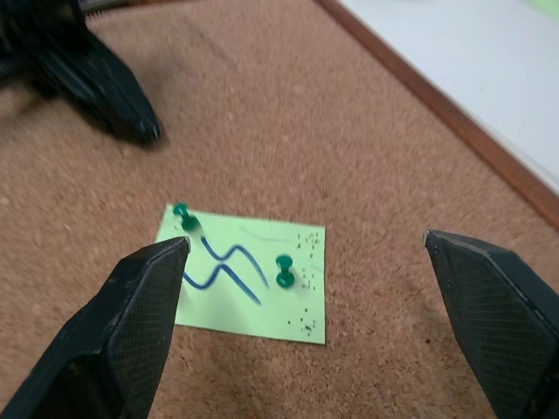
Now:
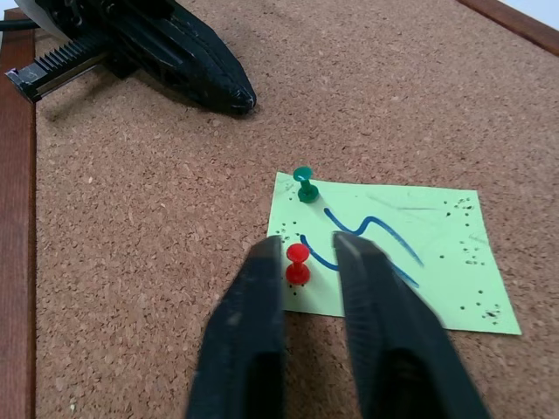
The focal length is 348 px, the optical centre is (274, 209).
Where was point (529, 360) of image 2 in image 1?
[328, 361]
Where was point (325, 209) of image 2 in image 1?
[202, 238]
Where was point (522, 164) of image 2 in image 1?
[371, 203]
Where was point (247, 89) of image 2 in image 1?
[153, 123]
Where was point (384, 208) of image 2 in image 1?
[250, 238]
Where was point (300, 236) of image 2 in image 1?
hidden
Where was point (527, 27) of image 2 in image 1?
[411, 78]
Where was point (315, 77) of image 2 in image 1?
[222, 113]
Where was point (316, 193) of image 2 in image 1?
[196, 223]
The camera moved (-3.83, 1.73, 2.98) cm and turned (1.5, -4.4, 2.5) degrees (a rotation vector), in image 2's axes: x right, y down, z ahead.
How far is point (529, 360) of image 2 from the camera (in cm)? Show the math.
Match in image 1: (328, 361)
Lens distortion: small
Without the rotation = (328, 361) rotated by (-1.5, 4.4, -2.5) degrees = (364, 371)
Disparity in x = 364 - 529 = -165 px
Pixels from centre = 364 - 274 = 90 px
Depth = (focal length * move right - pixels from centre * move ahead) / disparity = (348 * (-3.83) - 90 * 2.98) / (-165) = (-1332.84 - 268.2) / (-165) = -1601.04 / (-165) = 9.7 cm
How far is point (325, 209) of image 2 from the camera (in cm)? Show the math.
Match in image 1: (202, 238)
Lens distortion: small
Without the rotation = (202, 238) rotated by (-1.5, 4.4, -2.5) degrees = (231, 249)
Disparity in x = 231 - 325 = -94 px
Pixels from centre = 231 - 274 = -43 px
Depth = (focal length * move right - pixels from centre * move ahead) / disparity = (348 * (-3.83) - (-43) * 2.98) / (-94) = (-1332.84 - (-128.14)) / (-94) = -1204.7 / (-94) = 12.8 cm
